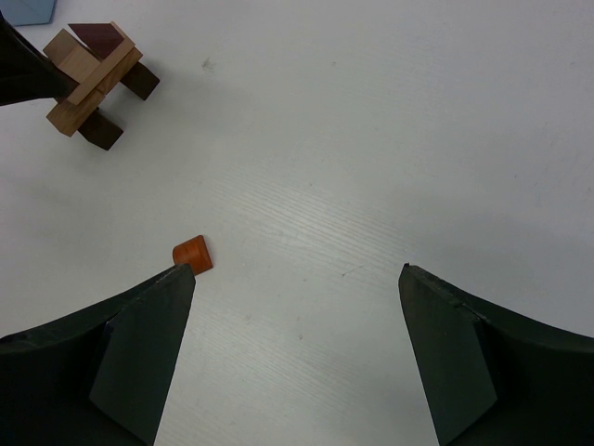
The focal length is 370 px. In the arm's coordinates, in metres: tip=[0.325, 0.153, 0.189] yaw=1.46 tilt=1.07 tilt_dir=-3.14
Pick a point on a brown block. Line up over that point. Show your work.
Brown block: pixel (192, 251)
Going straight down, the gripper lands at: (340, 285)
Error right in the image ≈ -0.139 m
Error up in the image ≈ 0.033 m
Image right, in the arm's axes = (cos(yaw), sin(yaw)) = (cos(1.46), sin(1.46)) = (0.111, 0.994)
Image up, in the arm's axes = (-sin(yaw), cos(yaw)) = (-0.994, 0.111)
Move = error right × image right + error up × image up = -0.139 × (0.111, 0.994) + 0.033 × (-0.994, 0.111) = (-0.048, -0.135) m
Goal = tip + move = (0.325, 0.153) + (-0.048, -0.135) = (0.277, 0.018) m
Length of the move = √((-0.048)² + (-0.135)²) = 0.143 m
Lined up before the move (within 0.02 m)? 0.143 ≥ 0.02, so no
